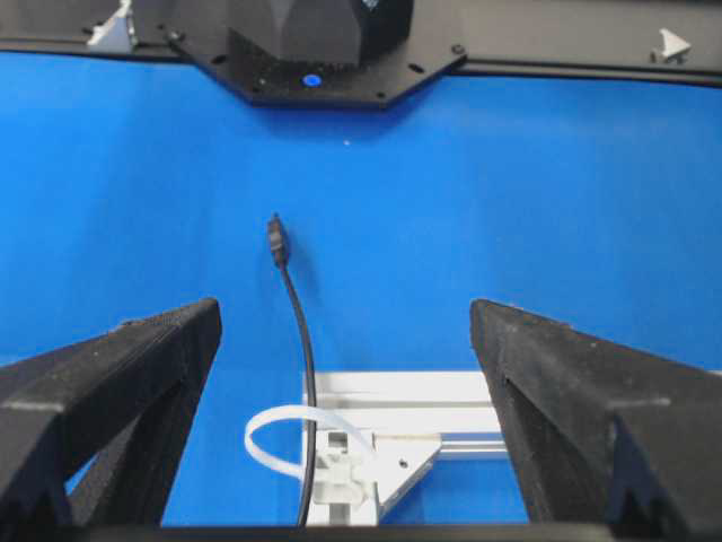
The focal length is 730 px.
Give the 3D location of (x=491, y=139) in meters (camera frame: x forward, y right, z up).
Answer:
(0.470, 0.086, 0.091)

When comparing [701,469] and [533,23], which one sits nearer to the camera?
[701,469]

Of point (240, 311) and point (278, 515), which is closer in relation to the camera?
point (278, 515)

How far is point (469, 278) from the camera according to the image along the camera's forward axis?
39.4 centimetres

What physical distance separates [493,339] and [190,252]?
278 mm

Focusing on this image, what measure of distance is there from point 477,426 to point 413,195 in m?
0.169

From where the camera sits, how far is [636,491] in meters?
0.086

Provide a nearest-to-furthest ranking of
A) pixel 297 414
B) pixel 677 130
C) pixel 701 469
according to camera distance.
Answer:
pixel 701 469 → pixel 297 414 → pixel 677 130

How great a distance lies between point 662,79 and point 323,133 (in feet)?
0.839

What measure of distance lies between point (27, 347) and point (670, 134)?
0.411 meters

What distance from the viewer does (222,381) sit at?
0.343 metres

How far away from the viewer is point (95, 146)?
43.9cm

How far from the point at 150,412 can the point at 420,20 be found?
46.3 centimetres

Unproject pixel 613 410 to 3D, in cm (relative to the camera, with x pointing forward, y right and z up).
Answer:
(9.3, 3.2, -1.6)

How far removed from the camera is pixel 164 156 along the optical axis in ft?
1.435

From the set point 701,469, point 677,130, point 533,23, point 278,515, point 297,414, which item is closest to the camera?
point 701,469

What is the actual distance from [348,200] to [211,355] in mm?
285

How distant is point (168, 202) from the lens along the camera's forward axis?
0.414m

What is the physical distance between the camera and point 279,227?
0.387 metres

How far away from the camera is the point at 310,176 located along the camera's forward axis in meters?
0.436

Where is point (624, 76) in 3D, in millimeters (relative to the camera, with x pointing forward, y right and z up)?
(526, 192, 147)

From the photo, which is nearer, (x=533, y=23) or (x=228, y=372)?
(x=228, y=372)

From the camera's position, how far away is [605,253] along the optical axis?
0.412 meters
